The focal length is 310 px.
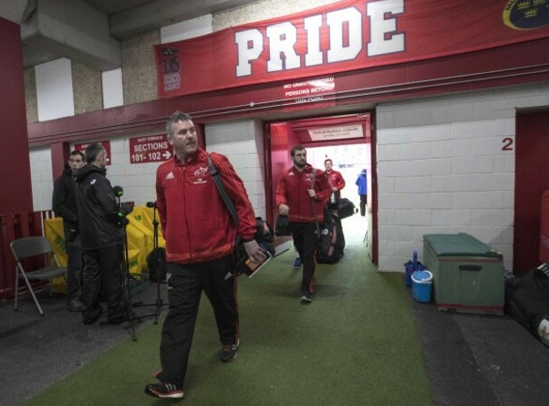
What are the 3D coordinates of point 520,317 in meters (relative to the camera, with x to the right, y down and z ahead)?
(2.09, 0.98, 2.68)

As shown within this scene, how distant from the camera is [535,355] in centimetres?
222

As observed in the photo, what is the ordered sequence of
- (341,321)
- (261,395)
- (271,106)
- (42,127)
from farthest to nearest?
1. (42,127)
2. (271,106)
3. (341,321)
4. (261,395)

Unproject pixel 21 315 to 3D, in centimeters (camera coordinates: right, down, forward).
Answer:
(-262, 116, 322)

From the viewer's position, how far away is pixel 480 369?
2.08 metres

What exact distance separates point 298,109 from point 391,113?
121 cm

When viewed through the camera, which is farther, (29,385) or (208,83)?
(208,83)

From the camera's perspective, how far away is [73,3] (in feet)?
15.4

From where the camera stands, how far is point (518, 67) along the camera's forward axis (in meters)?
3.45

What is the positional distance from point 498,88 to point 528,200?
1.41 m

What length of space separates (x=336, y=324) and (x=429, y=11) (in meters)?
3.69

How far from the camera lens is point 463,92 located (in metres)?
3.72

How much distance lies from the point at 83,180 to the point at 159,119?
257 cm

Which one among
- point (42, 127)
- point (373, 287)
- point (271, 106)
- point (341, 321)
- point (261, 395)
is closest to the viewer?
point (261, 395)

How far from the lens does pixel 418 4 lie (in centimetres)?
377

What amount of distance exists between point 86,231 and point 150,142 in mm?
2861

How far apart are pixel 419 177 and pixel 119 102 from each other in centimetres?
496

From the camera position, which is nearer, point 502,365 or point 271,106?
point 502,365

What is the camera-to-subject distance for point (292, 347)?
2.42 metres

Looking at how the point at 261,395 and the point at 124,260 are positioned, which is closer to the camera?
the point at 261,395

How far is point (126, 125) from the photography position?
17.5 feet

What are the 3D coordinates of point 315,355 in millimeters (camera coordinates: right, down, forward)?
(297, 1118, 2295)

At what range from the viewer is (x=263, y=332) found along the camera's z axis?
8.76 feet
